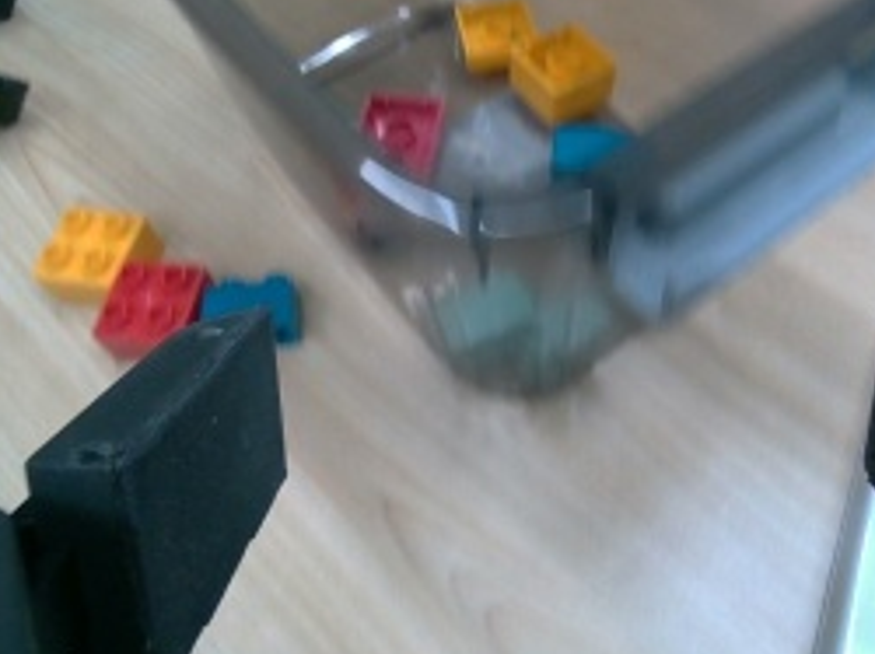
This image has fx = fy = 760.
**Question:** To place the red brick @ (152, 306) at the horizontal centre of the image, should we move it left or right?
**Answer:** right

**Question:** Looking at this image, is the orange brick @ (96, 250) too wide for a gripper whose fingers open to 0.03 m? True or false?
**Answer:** true

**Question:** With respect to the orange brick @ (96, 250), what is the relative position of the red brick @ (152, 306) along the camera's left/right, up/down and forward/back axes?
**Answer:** 0.026 m to the right, 0.020 m down, 0.012 m back

